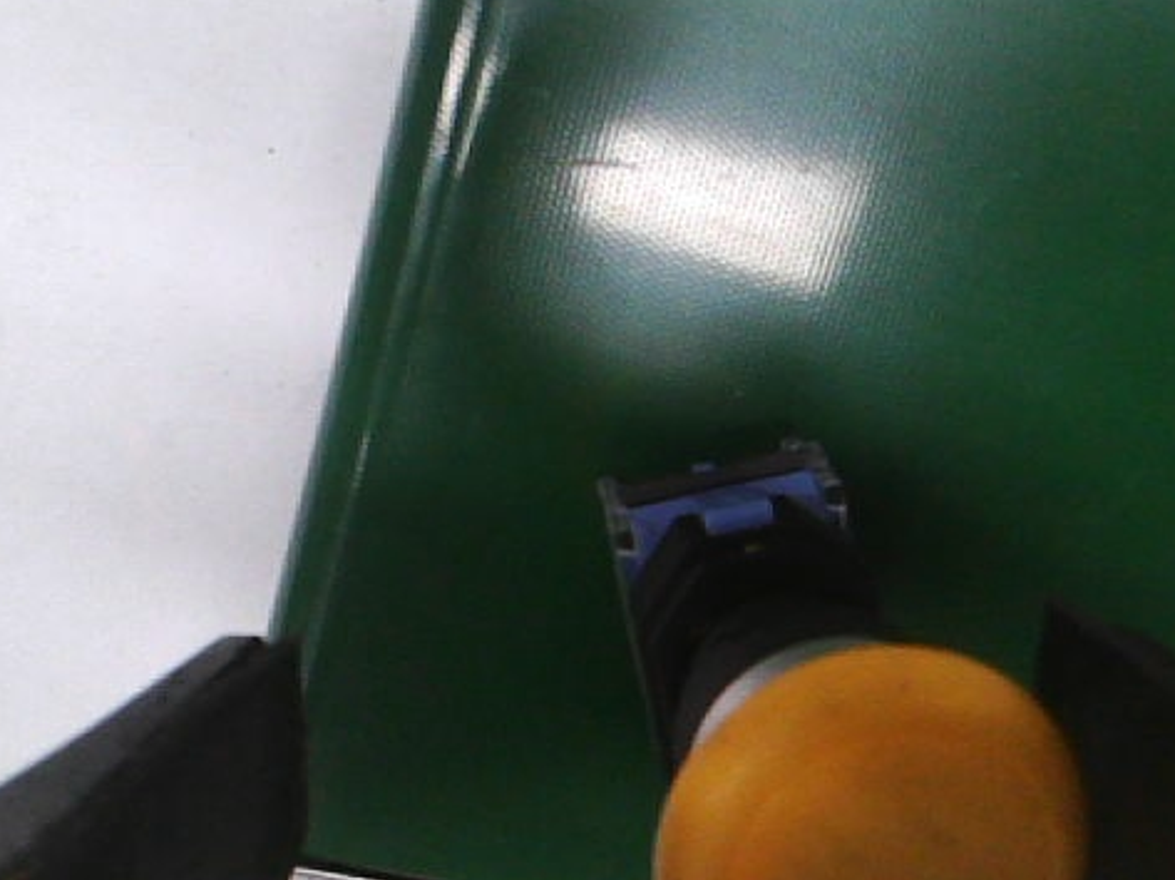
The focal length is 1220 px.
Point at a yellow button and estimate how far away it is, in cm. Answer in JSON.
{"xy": [873, 843], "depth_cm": 10.2}
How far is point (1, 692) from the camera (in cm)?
23.9
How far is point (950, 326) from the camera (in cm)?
17.0
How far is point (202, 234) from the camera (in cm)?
22.4
